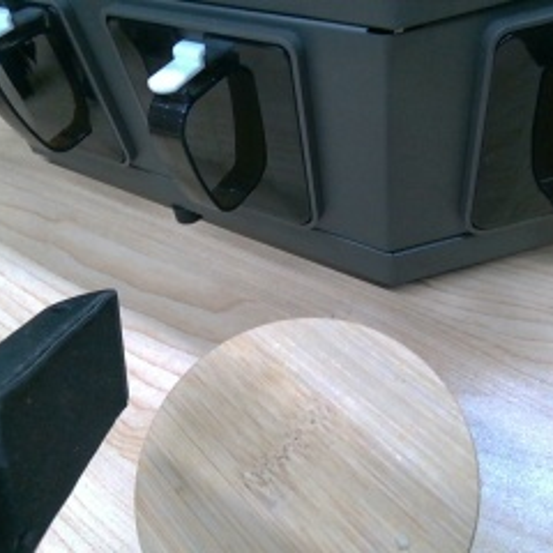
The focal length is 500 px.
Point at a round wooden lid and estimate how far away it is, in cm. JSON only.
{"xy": [309, 455], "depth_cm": 9.9}
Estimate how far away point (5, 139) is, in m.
0.352
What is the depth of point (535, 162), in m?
0.179
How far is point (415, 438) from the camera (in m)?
0.098
